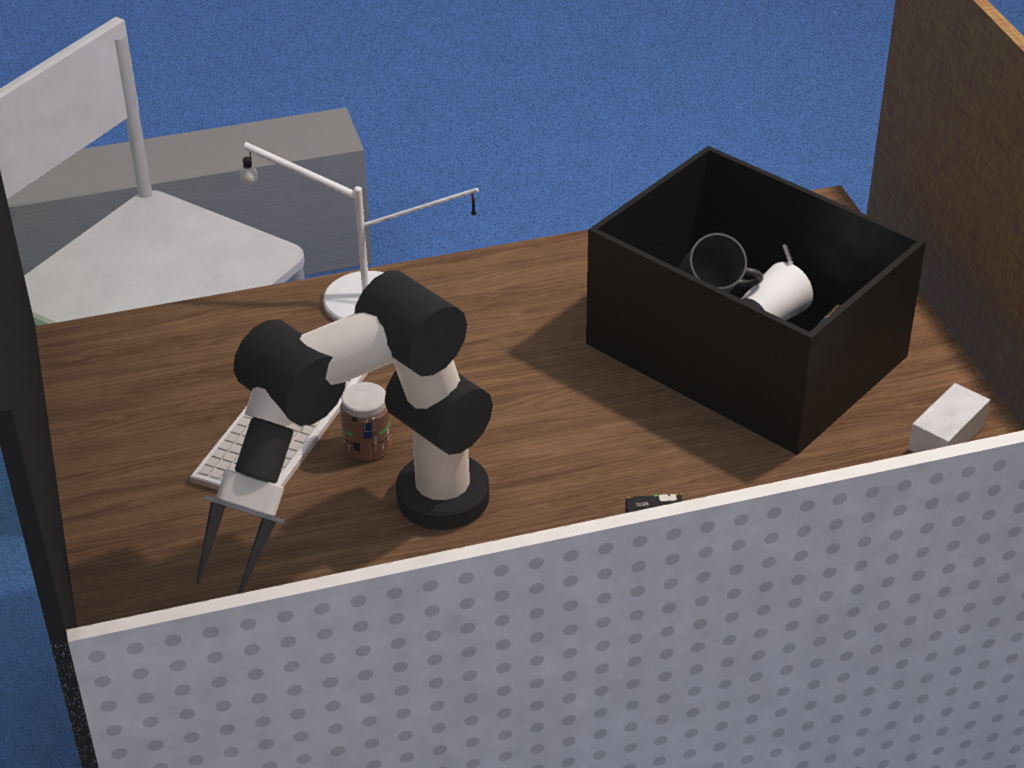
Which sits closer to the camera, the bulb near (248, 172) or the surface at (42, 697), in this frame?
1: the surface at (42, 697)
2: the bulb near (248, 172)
2
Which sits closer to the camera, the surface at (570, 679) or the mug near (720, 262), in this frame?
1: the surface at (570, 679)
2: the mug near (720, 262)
1
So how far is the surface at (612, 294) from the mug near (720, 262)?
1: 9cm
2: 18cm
2
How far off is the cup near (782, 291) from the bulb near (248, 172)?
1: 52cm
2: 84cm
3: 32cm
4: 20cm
2
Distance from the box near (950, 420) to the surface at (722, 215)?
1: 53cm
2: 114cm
1
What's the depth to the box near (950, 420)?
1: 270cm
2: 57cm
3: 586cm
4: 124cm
1
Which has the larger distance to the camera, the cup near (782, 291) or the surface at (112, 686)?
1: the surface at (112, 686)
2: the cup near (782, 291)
2
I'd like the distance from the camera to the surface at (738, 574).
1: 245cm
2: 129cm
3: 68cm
1
